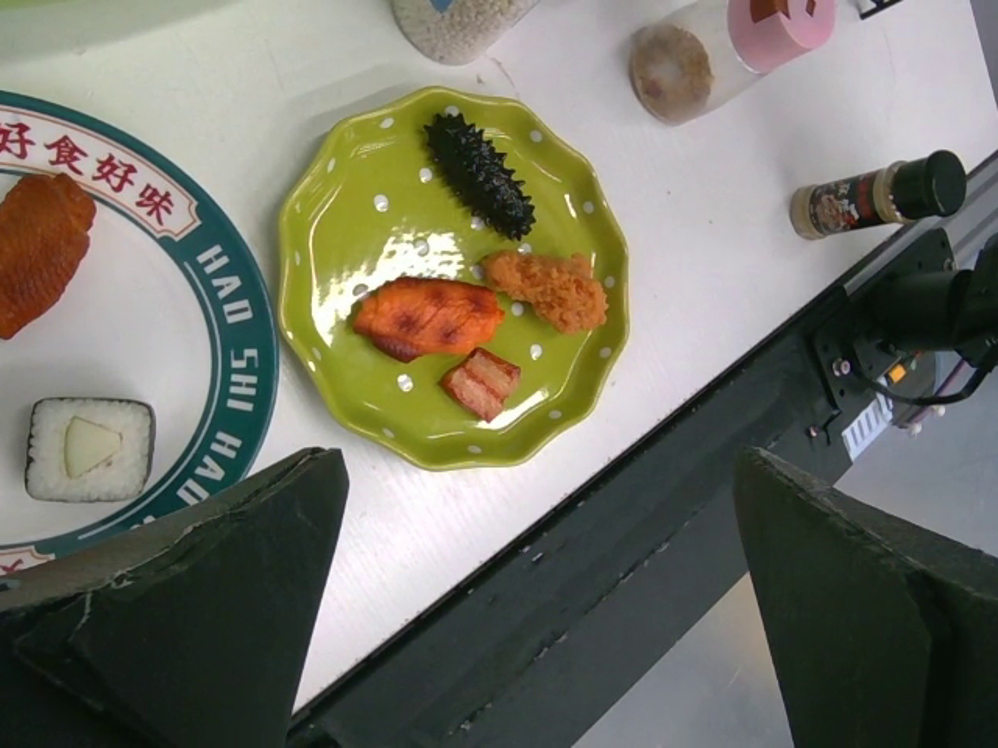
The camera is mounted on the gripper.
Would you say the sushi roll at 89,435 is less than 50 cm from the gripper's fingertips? yes
